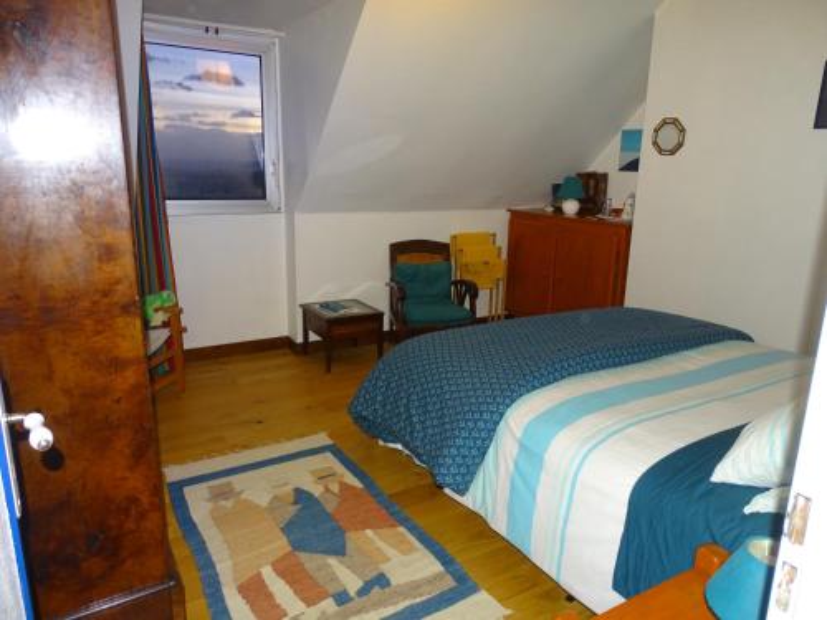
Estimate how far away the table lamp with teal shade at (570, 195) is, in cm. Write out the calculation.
Edge pixels: (576, 175), (565, 215)
Physical size ≈ 33.0 cm
Size in pixels = sqrt((576 - 565)^2 + (215 - 175)^2) = 41 px
Focal length ≈ 570 px
Distance = focal length * physical size / size in pixels = 570 * 33.0 / 41 = 458.8 cm
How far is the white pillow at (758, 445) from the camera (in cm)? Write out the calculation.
Edge pixels: (710, 478), (787, 478)
Physical size ≈ 19.1 cm
Size in pixels = 787 - 710 = 77 px
Distance = focal length * physical size / size in pixels = 570 * 19.1 / 77 = 141.4 cm
